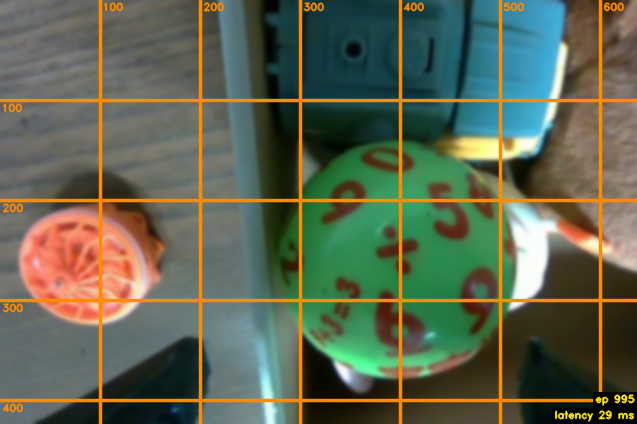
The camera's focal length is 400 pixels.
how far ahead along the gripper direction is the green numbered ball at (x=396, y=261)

0.007 meters

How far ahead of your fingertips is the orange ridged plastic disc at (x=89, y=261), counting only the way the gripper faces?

0.067 meters

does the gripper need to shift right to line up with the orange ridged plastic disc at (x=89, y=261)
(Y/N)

N

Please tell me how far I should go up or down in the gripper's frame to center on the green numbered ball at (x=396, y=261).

up: 0.024 meters

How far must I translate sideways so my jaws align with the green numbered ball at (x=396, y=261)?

right: 0.010 meters

